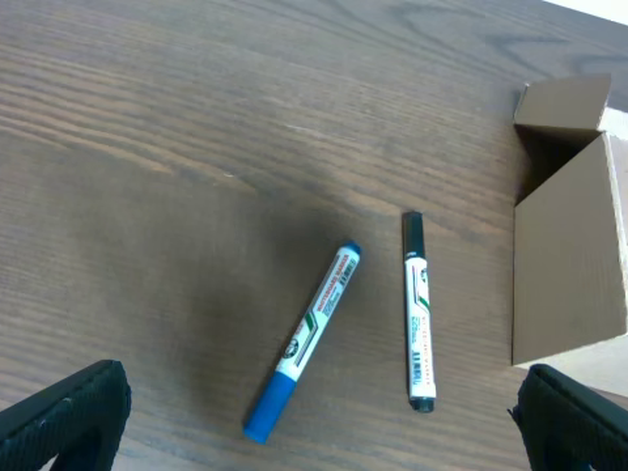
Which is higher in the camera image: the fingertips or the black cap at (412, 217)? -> the black cap at (412, 217)
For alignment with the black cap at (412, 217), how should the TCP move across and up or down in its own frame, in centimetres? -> right by 6.9; down by 5.6
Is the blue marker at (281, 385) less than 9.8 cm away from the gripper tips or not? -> no
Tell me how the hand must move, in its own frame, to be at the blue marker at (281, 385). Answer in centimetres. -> left by 2.2; down by 11.6; forward by 11.5
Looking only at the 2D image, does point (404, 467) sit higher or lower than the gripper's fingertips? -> lower
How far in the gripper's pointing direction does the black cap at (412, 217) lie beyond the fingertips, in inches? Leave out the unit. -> 8.8
